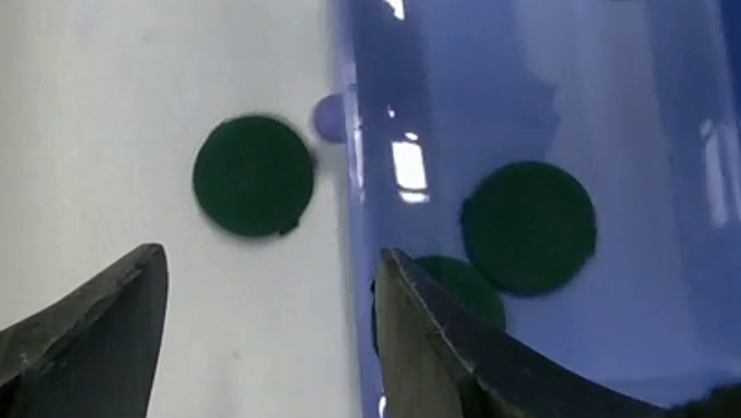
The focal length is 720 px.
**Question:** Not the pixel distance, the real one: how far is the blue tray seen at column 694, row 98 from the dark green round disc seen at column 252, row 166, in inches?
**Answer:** 7.4 inches

